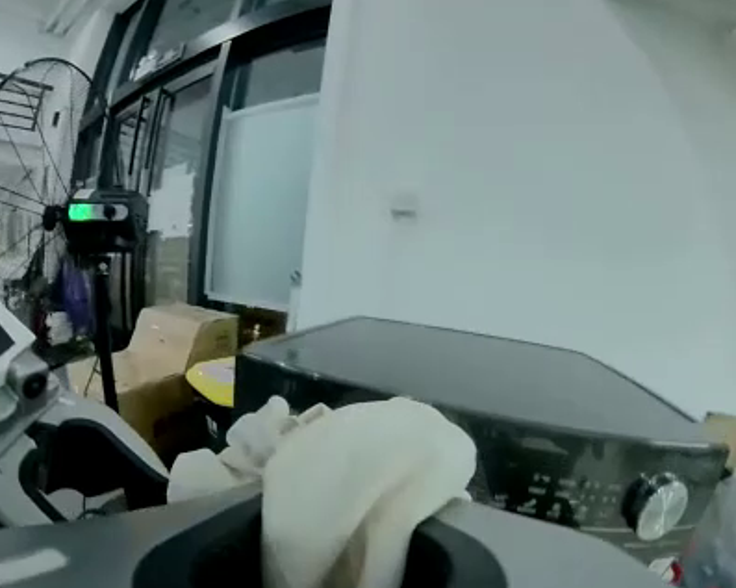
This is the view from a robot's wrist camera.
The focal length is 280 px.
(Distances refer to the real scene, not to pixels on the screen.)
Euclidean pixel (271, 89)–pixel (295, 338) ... 1.865 m
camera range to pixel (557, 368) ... 0.414 m
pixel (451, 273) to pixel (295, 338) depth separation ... 0.537 m
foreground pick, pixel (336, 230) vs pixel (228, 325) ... pixel (336, 230)
